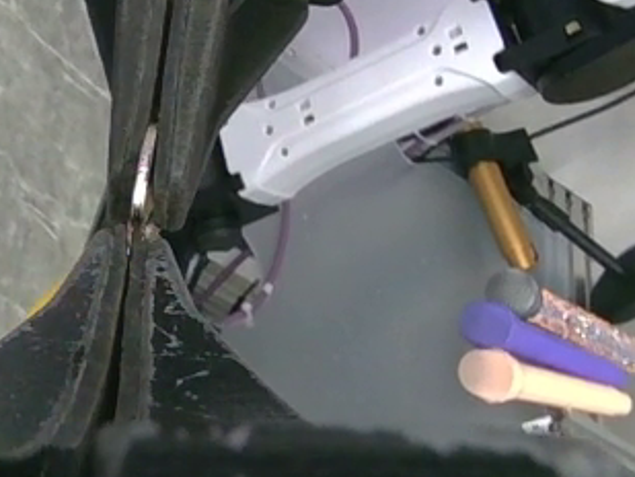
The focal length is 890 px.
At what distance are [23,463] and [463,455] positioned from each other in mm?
21

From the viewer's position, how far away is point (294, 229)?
2.715ft

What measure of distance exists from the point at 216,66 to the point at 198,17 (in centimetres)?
1.5

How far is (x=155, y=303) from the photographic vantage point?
0.108 m

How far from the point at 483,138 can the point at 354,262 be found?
0.236 metres

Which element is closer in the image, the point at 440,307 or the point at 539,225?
the point at 440,307

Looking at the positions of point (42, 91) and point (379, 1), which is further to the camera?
point (379, 1)

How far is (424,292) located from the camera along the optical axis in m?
0.907

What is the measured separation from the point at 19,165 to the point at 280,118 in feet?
0.746

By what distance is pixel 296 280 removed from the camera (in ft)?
2.641

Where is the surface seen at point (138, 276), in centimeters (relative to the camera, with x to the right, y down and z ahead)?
(-2.4, 0.5, 11.9)

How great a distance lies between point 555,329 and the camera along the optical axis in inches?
37.44

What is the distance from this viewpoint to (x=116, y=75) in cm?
14.6

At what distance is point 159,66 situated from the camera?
5.77 inches

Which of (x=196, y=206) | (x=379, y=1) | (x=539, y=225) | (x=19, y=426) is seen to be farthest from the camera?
(x=539, y=225)

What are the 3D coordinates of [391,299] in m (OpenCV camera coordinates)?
(0.066, 0.055, 0.873)

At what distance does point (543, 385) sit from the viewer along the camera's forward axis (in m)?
0.912
